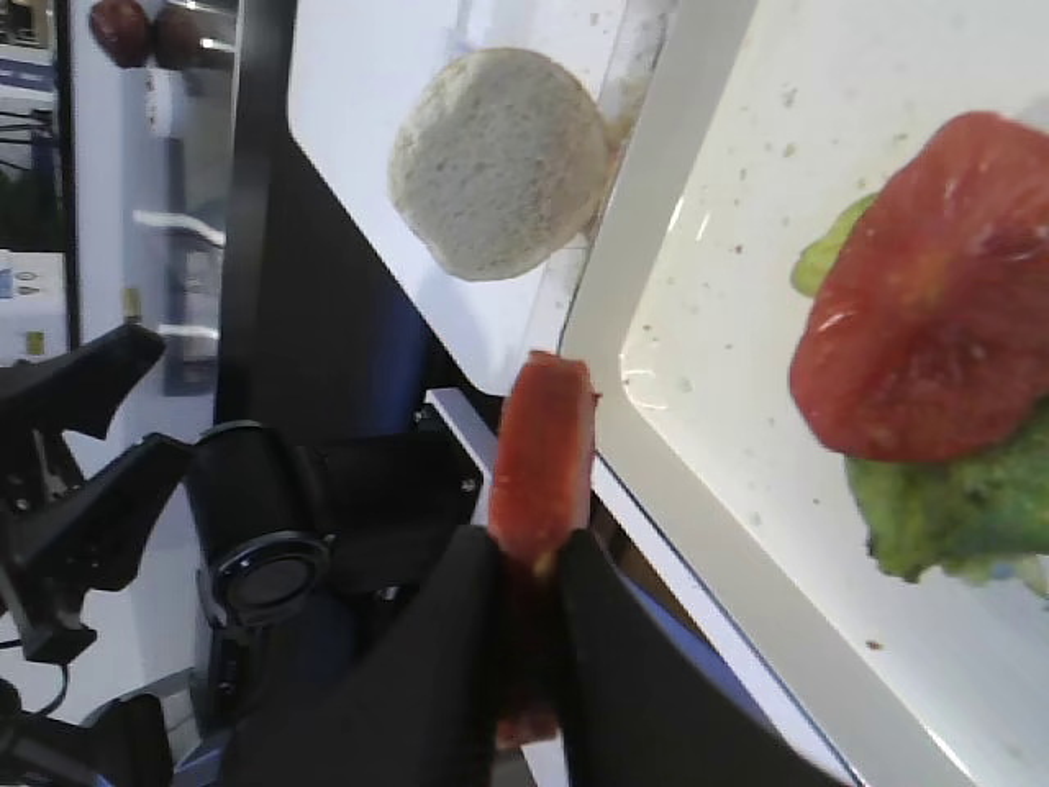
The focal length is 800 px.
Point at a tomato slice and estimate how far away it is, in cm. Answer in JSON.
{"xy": [920, 364], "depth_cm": 17.7}
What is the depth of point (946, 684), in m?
0.213
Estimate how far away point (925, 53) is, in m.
0.210
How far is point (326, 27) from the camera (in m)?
0.596
